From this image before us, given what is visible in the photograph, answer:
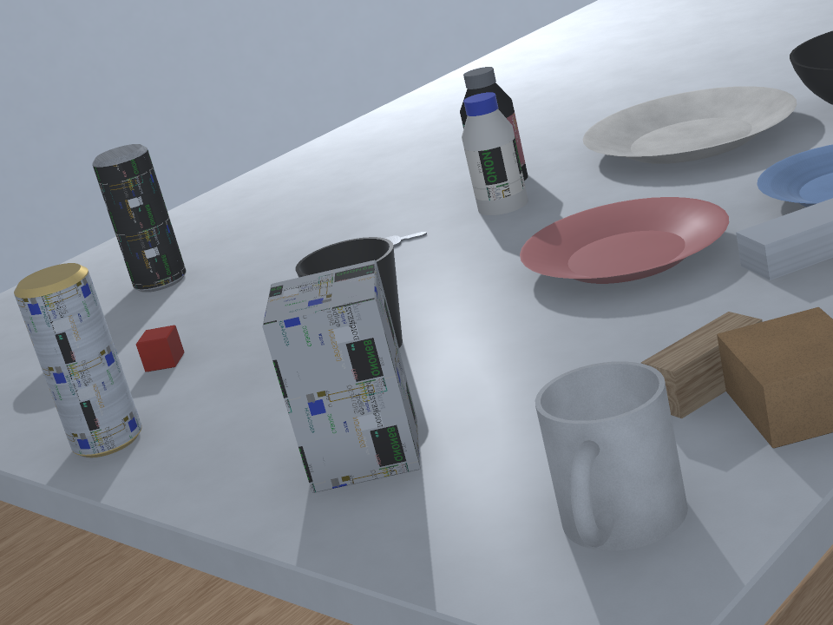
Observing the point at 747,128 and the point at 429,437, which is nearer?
the point at 429,437

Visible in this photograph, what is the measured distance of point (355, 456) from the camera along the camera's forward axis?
84.9 centimetres

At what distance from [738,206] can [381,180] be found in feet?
1.485

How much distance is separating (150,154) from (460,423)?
361.6 cm

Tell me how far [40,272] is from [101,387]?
0.305 feet

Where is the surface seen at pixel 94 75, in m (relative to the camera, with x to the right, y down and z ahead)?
(-1.009, -0.740, 4.271)

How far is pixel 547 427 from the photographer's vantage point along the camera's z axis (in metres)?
0.715

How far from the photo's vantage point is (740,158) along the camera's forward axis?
1265 millimetres

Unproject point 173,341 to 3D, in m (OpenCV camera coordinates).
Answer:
(-0.199, 0.024, 1.114)

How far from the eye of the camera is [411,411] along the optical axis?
0.888 m

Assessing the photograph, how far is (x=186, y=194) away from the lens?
440.7 cm

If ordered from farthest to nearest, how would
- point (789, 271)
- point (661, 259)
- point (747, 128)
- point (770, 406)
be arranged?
point (747, 128) → point (661, 259) → point (789, 271) → point (770, 406)

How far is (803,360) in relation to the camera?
2.559 feet

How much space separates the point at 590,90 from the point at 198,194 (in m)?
2.930

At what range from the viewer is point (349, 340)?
2.692ft

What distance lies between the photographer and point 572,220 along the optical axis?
3.814 ft

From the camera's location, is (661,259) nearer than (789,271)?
No
